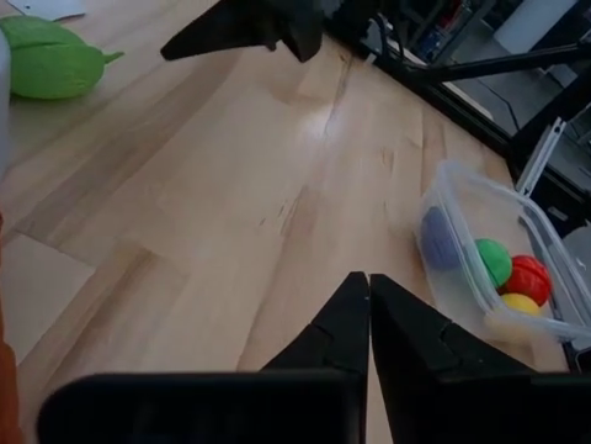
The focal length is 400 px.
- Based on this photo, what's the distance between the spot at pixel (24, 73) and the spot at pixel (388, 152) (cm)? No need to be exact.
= 36
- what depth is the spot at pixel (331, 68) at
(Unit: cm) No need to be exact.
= 55
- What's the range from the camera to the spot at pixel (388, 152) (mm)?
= 485
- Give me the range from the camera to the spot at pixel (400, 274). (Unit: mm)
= 352
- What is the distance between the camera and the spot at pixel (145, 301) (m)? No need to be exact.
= 0.23
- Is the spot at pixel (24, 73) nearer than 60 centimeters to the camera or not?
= yes
